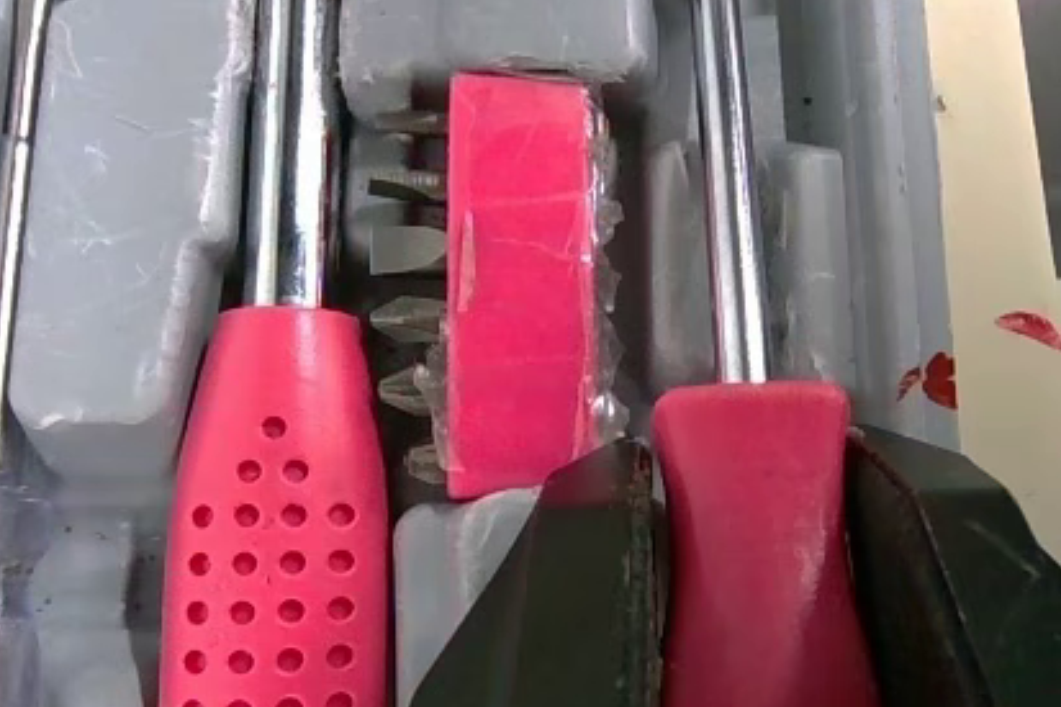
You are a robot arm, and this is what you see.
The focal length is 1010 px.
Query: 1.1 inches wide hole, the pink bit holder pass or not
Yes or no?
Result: Yes
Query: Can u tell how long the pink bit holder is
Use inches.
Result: 1.8 inches
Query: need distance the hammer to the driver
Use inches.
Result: 1.9 inches
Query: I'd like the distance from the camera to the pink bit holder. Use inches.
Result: 4.2 inches
